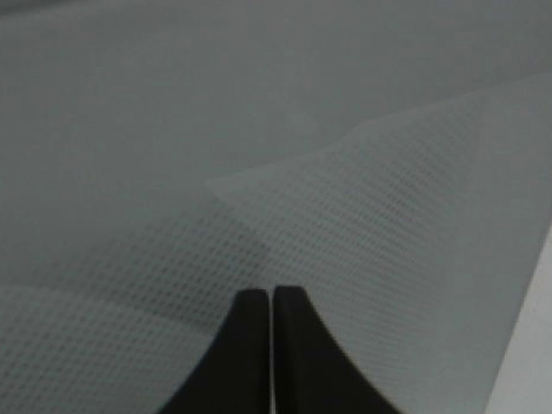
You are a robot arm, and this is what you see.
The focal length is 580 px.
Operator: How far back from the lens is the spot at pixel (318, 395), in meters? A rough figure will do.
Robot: That's 0.08 m.
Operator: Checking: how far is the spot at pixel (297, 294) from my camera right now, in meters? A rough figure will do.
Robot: Close to 0.11 m.
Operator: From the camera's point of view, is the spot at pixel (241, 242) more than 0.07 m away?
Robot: yes
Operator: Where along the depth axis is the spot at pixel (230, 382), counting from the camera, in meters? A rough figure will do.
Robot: 0.08 m from the camera.
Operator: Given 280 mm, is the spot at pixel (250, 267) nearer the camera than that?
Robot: yes
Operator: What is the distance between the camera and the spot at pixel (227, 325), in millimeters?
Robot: Around 101 mm.
